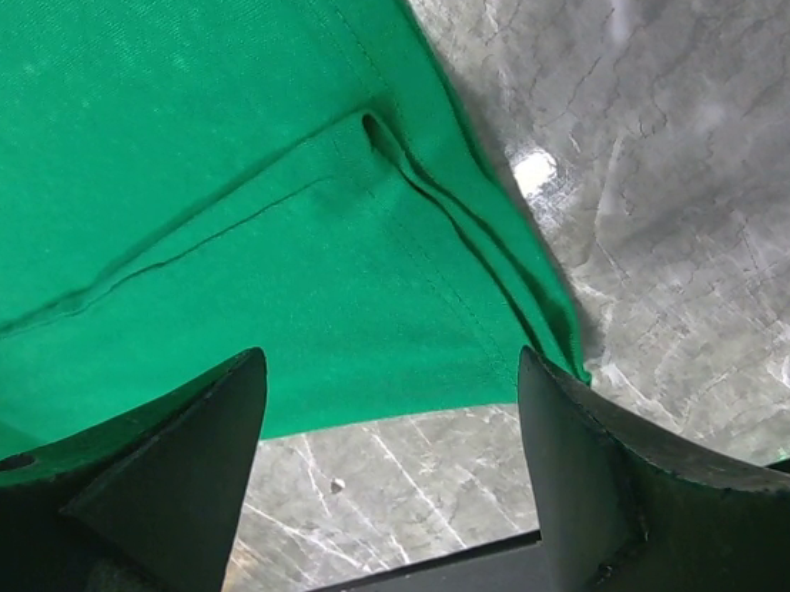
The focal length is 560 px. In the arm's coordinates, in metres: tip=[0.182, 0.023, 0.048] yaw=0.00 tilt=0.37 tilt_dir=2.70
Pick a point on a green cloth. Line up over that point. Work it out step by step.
Green cloth: pixel (213, 156)
Going straight down, the gripper lands at: (433, 278)
Offset right in the image ≈ -0.073 m
Offset up in the image ≈ 0.030 m
Image right, in the arm's axes = (cos(yaw), sin(yaw)) = (cos(0.00), sin(0.00)) = (1.000, 0.000)
Image up, in the arm's axes = (-sin(yaw), cos(yaw)) = (0.000, 1.000)
Move = offset right · image right + offset up · image up = -0.073 · (1.000, 0.000) + 0.030 · (0.000, 1.000) = (-0.073, 0.030) m
Target = tip + move = (0.182, 0.023) + (-0.073, 0.030) = (0.109, 0.053) m
Length of the move = √((-0.073)² + 0.030²) = 0.079 m
Lined up to begin with (within 0.02 m)? 0.079 ≥ 0.02, so no
